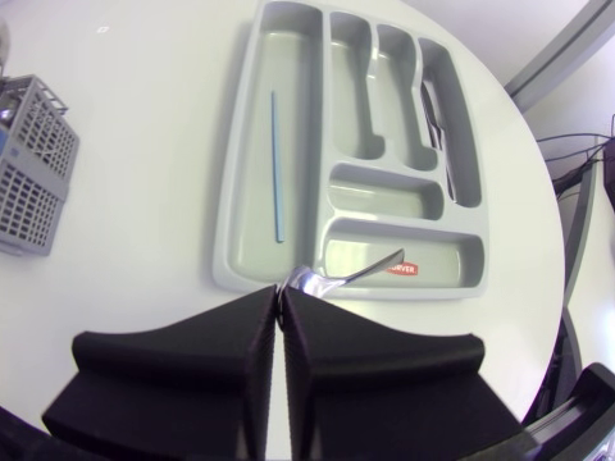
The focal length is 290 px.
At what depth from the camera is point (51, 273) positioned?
0.215m

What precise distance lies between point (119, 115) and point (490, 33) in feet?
2.701

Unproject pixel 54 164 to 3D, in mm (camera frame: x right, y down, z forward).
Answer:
(-253, -64, 205)

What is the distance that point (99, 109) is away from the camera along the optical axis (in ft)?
0.868

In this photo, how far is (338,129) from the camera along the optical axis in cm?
31.7

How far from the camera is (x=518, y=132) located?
41.3cm

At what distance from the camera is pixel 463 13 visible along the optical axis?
0.477 metres

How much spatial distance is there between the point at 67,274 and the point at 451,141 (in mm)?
481

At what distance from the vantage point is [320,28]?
0.294 m

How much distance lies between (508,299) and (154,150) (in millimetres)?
476

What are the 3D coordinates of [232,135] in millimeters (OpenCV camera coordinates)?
(-65, -84, 240)

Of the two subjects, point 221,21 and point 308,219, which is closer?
point 308,219

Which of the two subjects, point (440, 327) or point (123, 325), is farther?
point (440, 327)

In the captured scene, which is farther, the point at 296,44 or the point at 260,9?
the point at 296,44

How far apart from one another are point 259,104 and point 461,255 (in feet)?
0.961

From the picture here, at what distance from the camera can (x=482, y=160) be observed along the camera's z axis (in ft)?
0.983

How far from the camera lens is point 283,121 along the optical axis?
30.6cm
